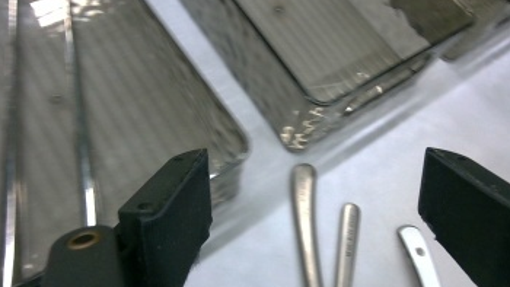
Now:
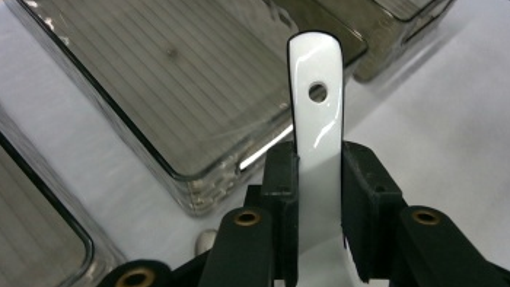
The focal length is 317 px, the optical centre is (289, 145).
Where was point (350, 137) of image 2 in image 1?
[432, 109]
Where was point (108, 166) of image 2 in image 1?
[221, 98]
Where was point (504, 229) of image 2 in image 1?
out of view
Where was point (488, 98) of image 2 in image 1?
out of view
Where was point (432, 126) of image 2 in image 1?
[509, 110]
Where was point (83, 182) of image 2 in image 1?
hidden
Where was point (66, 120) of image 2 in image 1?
[188, 53]
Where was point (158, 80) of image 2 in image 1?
[265, 31]
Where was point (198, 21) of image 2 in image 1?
out of view
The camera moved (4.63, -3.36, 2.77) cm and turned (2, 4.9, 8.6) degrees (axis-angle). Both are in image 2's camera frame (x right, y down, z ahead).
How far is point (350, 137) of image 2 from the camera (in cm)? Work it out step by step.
In image 1: (432, 109)
Lens distortion: small
Without the rotation = (432, 109) rotated by (-2, -4.9, -8.6) degrees = (394, 103)
Shift in x = 394 - 350 = 44 px
Pixels from centre = 394 - 289 = 105 px
Depth = (focal length * move right - pixels from centre * move ahead) / shift = (317 * 4.63 - 105 * 2.77) / 44 = (1467.71 - 290.85) / 44 = 1176.86 / 44 = 26.7 cm
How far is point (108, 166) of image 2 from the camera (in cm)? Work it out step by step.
In image 1: (221, 98)
Lens distortion: small
Without the rotation = (221, 98) rotated by (-2, -4.9, -8.6) degrees = (187, 121)
Shift in x = 187 - 108 = 79 px
Pixels from centre = 187 - 289 = -102 px
Depth = (focal length * move right - pixels from centre * move ahead) / shift = (317 * 4.63 - (-102) * 2.77) / 79 = (1467.71 - (-282.54)) / 79 = 1750.25 / 79 = 22.2 cm
